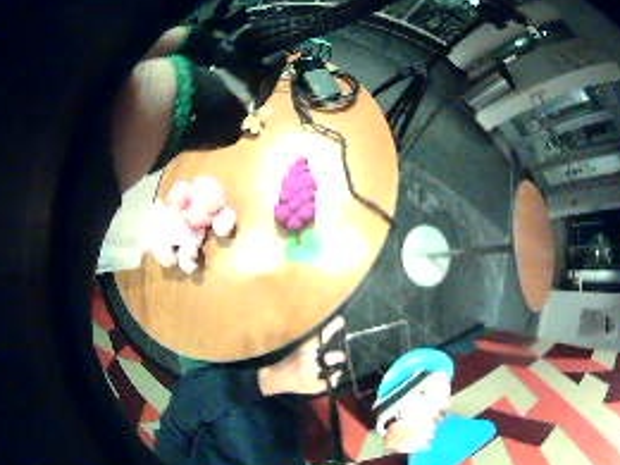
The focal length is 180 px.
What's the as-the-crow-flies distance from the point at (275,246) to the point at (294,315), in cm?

12.7 cm.

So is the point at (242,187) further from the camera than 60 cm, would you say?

No.

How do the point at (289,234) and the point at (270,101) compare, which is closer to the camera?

The point at (289,234).

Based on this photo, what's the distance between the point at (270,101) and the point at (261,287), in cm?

41.7 cm.

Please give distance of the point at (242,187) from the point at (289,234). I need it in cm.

13.2 cm.

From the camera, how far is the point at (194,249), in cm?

29.0 cm.

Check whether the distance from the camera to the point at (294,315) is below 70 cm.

Yes.

